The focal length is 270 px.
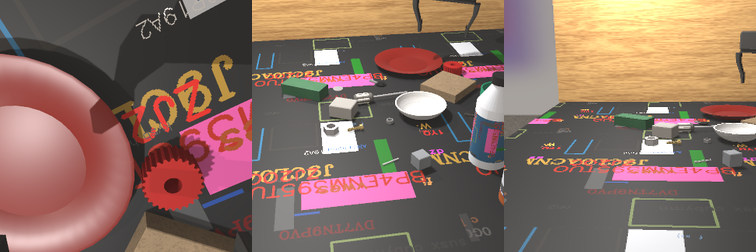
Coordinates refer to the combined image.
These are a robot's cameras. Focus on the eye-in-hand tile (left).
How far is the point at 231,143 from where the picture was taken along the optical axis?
21.0cm

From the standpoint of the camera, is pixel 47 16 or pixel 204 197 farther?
pixel 204 197

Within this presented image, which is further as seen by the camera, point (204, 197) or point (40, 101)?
point (204, 197)

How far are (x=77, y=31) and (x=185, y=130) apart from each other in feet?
0.344

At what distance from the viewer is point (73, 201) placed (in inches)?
8.94

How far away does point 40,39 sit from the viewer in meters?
0.182

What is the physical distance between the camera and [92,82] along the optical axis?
19.3cm

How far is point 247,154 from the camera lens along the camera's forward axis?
0.701ft

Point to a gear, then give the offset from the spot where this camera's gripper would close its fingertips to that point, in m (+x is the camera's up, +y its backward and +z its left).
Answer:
[170, 168], offset (0.028, -0.064, -0.033)

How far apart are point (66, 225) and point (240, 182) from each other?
0.150 meters

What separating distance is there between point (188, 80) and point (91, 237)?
0.489ft

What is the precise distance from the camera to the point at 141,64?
187 mm

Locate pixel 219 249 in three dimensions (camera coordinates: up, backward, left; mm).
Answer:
(-103, -226, -78)

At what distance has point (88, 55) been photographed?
0.609 ft

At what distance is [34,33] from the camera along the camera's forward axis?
18.0 cm

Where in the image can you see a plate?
(39, 157)

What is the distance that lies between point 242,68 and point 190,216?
0.132 m

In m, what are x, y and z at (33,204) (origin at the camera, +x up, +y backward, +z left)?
(-0.066, -0.229, 0.078)
